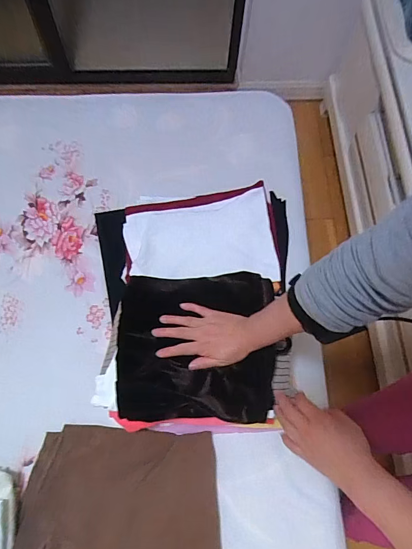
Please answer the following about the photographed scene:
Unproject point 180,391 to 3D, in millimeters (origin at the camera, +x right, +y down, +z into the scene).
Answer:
(-39, 183, 508)

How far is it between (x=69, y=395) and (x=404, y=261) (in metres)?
0.63

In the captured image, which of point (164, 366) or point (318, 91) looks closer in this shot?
point (164, 366)

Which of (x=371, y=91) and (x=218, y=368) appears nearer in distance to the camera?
(x=218, y=368)

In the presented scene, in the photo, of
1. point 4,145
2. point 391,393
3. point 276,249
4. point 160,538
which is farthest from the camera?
point 4,145

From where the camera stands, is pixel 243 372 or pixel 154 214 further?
pixel 154 214

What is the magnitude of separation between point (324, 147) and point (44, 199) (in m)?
1.23

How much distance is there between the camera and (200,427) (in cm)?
63.9

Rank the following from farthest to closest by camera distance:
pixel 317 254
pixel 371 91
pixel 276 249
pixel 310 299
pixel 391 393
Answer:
pixel 371 91, pixel 317 254, pixel 276 249, pixel 391 393, pixel 310 299

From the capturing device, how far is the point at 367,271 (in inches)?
14.66

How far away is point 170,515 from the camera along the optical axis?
555mm

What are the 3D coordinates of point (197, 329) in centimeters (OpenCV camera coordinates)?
(-1.4, 9.7, 57.3)

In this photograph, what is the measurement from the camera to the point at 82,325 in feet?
2.42

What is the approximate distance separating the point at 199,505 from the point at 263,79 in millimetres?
1618

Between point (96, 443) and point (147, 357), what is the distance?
22.1 cm

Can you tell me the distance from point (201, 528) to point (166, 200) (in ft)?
2.28

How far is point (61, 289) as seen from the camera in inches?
30.28

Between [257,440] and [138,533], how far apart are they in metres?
0.27

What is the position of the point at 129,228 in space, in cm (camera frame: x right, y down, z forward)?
(-16.9, -9.0, 79.1)

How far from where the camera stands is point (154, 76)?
1.70 m

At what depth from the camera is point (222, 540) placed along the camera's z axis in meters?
0.55

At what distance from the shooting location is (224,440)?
631 millimetres

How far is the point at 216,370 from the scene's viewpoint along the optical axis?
21.85 inches
